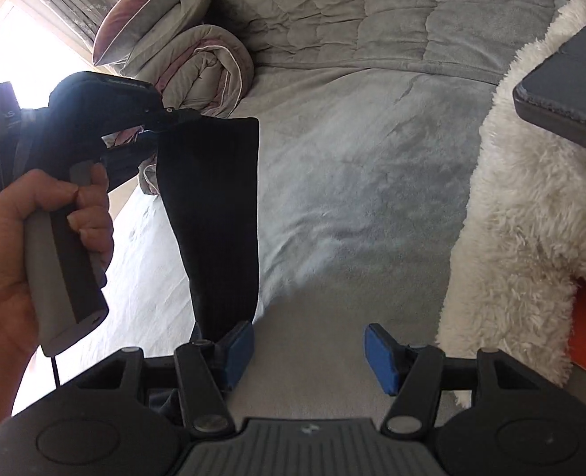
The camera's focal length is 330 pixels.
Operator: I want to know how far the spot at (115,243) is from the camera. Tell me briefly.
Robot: Looks like 42.0 inches.
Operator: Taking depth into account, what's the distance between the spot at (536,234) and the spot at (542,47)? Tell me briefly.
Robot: Just about 3.7 inches.
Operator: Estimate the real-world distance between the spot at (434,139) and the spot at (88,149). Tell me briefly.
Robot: About 10.4 inches, straight-line.
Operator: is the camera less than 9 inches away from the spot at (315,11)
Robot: No
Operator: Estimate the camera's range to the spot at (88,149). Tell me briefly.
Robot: Depth: 7.2 inches.
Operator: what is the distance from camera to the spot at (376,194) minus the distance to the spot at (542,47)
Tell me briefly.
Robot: 6.8 inches.
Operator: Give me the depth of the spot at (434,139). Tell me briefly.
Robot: The camera is 9.9 inches from the spot at (434,139).
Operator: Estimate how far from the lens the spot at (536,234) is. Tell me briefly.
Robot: Close to 4.5 inches.
